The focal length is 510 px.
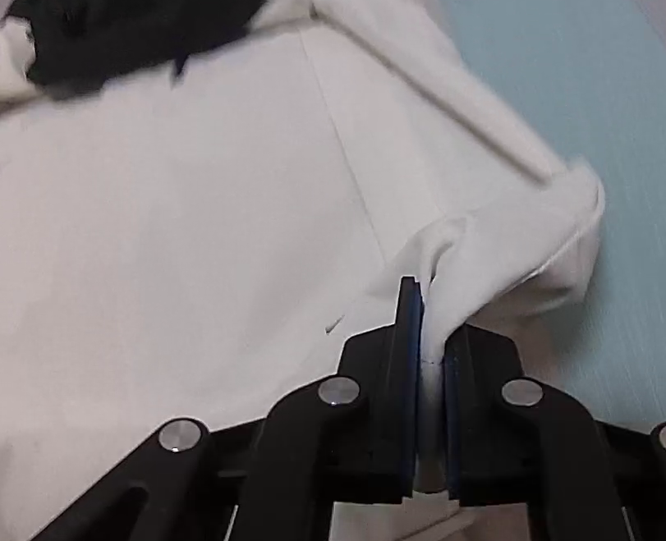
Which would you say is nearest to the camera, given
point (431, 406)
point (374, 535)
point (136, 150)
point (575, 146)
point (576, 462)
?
point (576, 462)

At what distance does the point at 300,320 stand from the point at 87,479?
0.551ft

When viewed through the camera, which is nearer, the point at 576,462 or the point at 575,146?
the point at 576,462

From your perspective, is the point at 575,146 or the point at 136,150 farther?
the point at 136,150

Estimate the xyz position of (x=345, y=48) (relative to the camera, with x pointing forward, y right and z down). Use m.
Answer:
(0.330, 0.005, -0.153)

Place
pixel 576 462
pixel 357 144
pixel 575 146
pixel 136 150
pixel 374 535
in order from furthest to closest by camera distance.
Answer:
pixel 136 150 > pixel 357 144 > pixel 575 146 > pixel 374 535 > pixel 576 462

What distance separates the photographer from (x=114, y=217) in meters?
0.320

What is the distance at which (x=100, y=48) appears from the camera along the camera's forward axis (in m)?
0.358

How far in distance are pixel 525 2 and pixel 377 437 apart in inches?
13.54

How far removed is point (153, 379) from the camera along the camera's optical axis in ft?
0.887

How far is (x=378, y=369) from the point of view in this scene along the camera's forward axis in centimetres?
9.3

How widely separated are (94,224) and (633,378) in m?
0.334

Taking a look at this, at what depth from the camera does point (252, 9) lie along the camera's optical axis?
14.10 inches

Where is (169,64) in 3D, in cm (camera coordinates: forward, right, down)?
(37.2, -13.9, -15.8)

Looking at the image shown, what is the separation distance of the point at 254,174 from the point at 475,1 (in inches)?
8.12

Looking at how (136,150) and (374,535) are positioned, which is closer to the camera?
(374,535)

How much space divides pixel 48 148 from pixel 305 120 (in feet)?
0.776

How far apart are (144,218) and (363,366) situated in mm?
258

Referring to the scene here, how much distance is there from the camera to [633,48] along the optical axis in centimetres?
26.9

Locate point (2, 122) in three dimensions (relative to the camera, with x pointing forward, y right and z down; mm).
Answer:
(417, -343, -123)

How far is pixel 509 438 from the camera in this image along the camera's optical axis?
76 mm

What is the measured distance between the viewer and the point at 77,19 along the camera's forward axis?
1.189 feet

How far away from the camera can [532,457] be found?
0.234 feet
